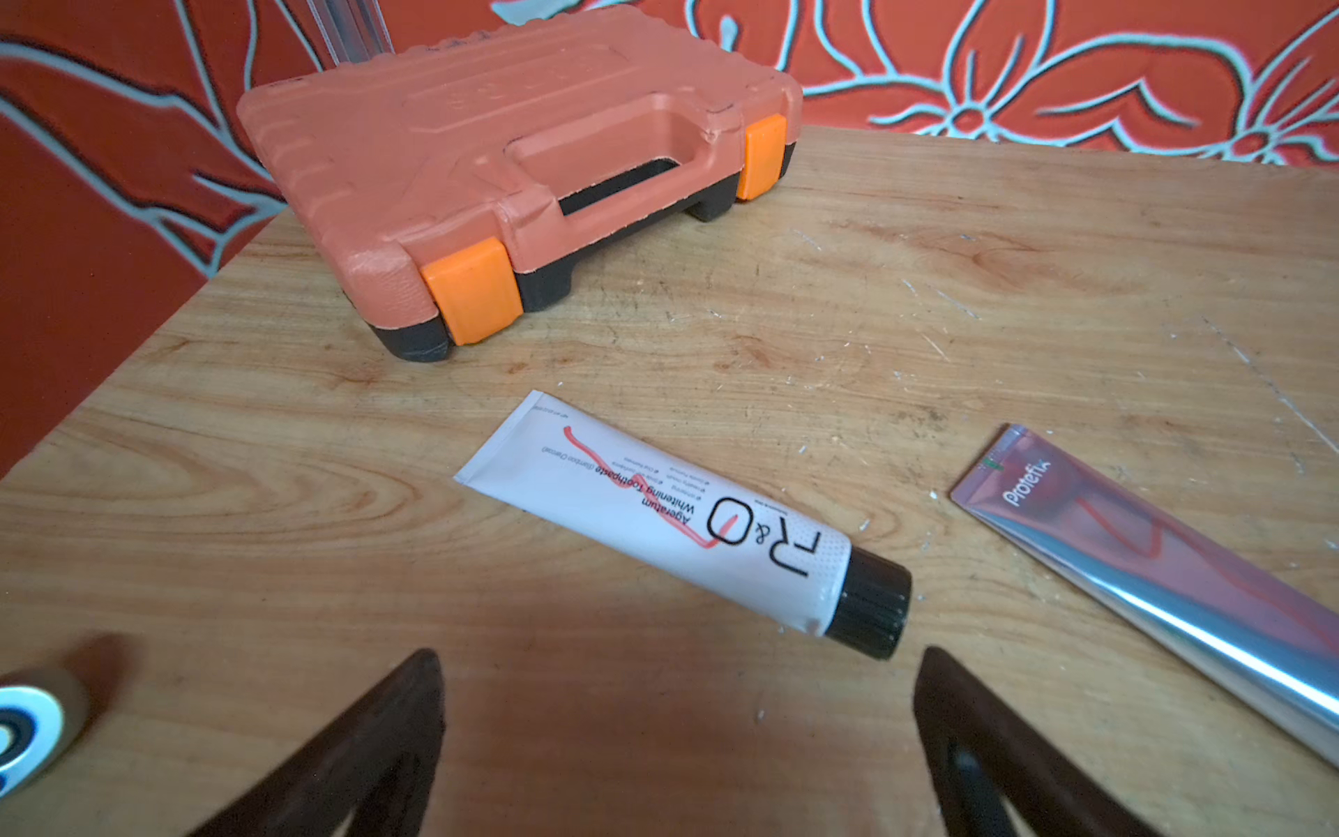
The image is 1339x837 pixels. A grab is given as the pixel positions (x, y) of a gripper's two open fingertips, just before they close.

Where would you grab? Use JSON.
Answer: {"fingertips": [[623, 597], [693, 449]]}

